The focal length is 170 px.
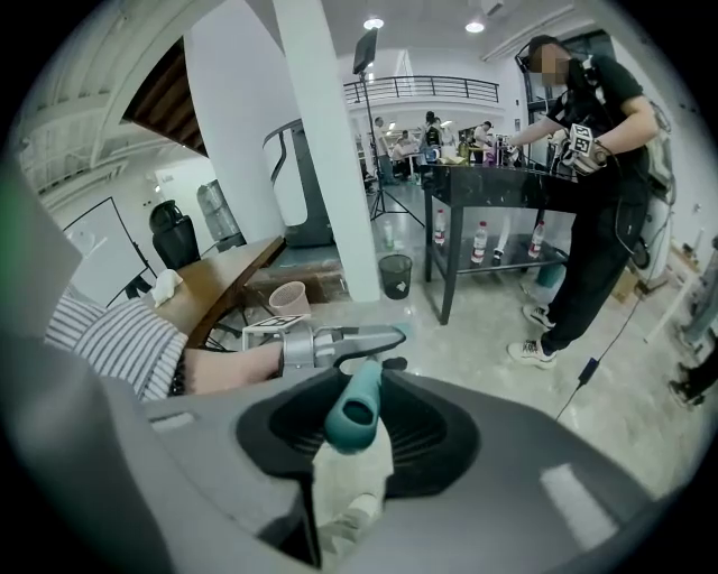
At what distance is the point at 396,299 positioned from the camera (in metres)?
1.258

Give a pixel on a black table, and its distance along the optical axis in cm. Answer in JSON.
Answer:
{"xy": [494, 185], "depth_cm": 47.2}

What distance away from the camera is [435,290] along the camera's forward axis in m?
1.247

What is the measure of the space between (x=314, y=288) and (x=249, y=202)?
93.6 cm

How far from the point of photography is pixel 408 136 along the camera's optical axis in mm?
4092

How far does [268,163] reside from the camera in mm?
1133

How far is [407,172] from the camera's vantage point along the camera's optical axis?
14.953 feet

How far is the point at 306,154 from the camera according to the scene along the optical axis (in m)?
1.050

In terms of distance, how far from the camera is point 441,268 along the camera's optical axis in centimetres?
88.0

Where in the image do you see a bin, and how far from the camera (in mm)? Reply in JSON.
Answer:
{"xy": [393, 274], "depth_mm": 1127}

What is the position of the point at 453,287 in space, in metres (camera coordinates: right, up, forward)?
(0.475, -0.007, 0.795)

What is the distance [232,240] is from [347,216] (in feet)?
6.784

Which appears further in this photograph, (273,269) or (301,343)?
(273,269)

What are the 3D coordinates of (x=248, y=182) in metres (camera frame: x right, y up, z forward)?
(-0.920, 0.860, 1.118)

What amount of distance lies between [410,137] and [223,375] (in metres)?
6.353

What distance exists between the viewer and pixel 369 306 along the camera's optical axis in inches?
49.61

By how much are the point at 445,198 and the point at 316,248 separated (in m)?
1.200

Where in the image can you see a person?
(589,168)

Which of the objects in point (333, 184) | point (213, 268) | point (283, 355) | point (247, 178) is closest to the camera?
point (283, 355)

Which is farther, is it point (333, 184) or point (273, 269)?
point (273, 269)
